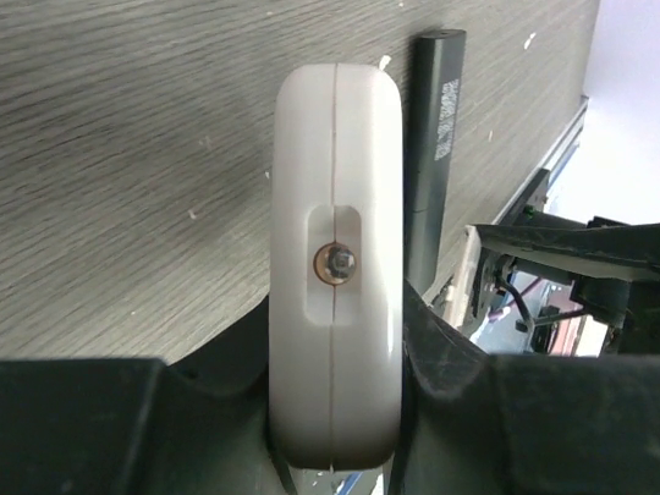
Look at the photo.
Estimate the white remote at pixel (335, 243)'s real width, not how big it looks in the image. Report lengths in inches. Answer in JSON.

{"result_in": 0.7}

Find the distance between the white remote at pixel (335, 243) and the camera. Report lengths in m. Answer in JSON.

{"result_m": 0.075}

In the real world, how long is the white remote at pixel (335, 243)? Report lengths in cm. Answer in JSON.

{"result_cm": 5.8}

